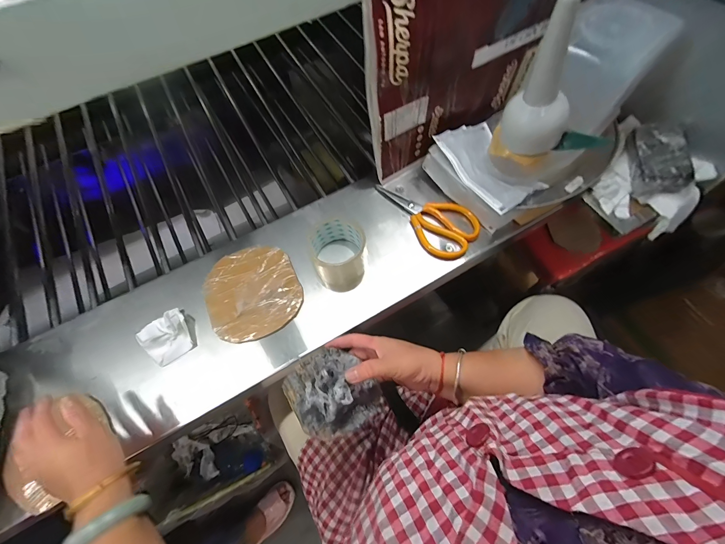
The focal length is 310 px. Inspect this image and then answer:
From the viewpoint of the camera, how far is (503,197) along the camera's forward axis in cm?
50.0

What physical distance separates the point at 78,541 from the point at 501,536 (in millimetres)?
382

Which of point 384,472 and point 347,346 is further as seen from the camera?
point 347,346

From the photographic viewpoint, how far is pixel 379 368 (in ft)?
1.169

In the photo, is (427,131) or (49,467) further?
(427,131)

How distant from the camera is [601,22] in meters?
0.432

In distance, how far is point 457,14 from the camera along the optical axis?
407mm

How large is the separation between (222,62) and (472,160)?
730 mm

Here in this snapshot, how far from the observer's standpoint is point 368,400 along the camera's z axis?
394 mm

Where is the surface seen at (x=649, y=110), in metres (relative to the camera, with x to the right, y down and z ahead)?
(0.507, -0.285, 0.548)

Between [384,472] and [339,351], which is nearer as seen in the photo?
[384,472]

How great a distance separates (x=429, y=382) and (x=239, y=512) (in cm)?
93.2

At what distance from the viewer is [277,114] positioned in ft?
3.104

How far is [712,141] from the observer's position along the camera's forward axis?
0.650 meters

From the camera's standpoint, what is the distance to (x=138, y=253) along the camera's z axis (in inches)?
33.76

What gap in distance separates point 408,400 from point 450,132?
459 mm

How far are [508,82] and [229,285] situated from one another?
0.606 metres

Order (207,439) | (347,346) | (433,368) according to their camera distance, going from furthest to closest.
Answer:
(207,439)
(347,346)
(433,368)

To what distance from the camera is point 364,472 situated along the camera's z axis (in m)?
0.455

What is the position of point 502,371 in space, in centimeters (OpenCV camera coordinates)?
(16.2, 11.5, 35.7)

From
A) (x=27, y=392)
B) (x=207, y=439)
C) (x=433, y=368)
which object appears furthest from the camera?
(x=207, y=439)

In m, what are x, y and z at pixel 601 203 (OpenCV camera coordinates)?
(0.408, -0.117, 0.529)

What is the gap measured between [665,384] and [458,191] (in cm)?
36.1
